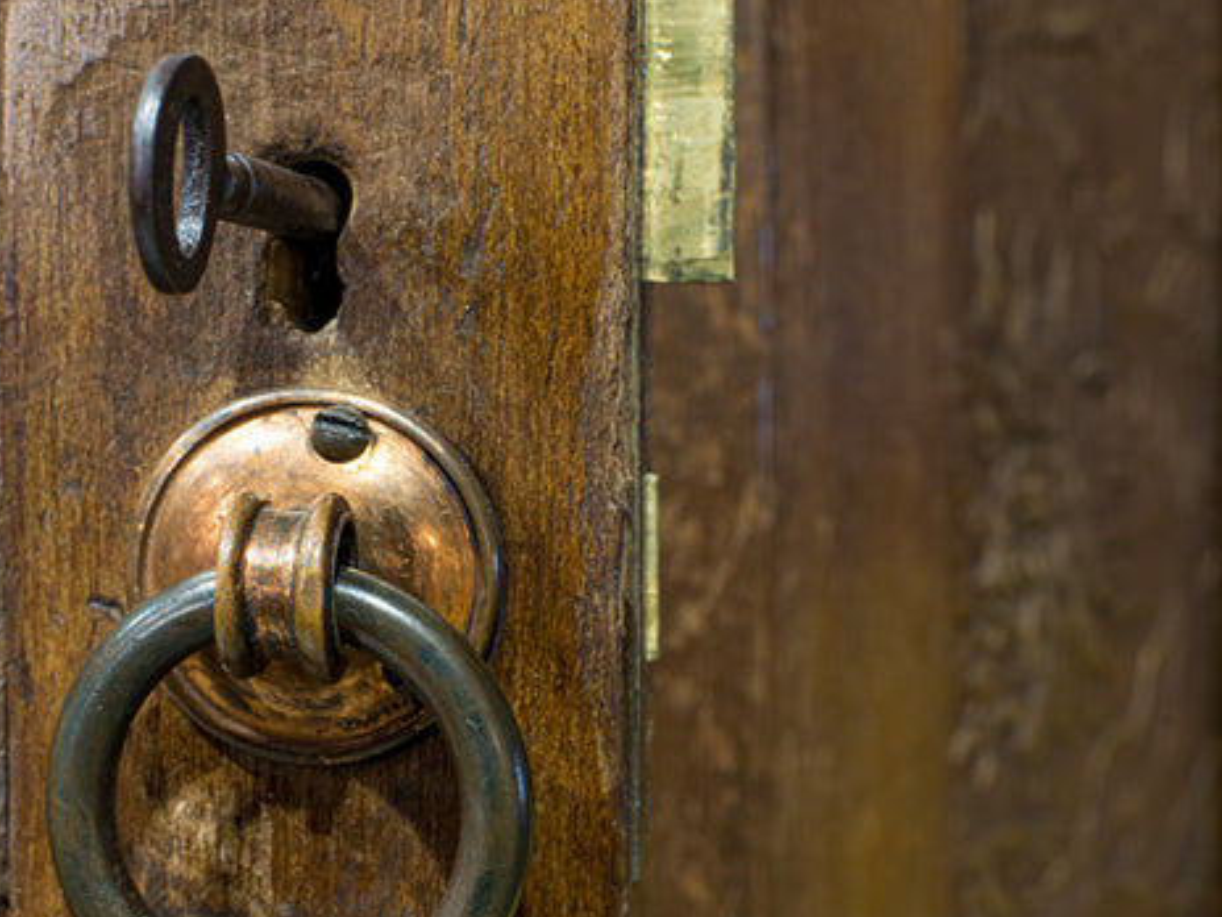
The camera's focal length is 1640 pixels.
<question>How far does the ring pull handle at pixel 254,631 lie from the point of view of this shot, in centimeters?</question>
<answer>Roughly 15.9cm</answer>
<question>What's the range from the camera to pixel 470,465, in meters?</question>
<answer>Roughly 0.176m</answer>
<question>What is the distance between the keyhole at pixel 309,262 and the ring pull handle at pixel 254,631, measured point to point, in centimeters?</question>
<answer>Roughly 4.5cm</answer>
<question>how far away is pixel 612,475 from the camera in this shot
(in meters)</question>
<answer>Roughly 0.175m</answer>
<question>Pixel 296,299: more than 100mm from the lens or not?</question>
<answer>Yep</answer>
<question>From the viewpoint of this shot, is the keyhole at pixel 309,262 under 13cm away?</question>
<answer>Nope</answer>
